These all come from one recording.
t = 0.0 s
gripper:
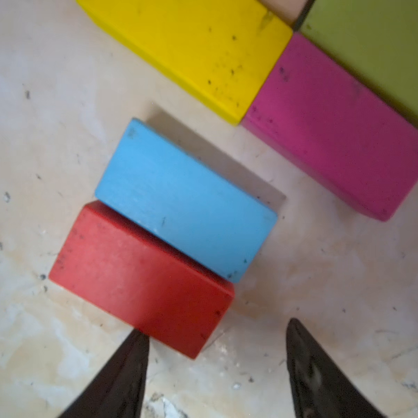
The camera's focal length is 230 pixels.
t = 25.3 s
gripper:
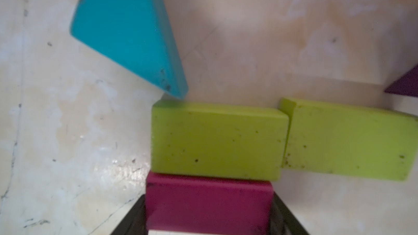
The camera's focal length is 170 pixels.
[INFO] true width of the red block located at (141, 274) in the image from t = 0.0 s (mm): 30
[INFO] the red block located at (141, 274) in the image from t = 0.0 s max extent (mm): 58
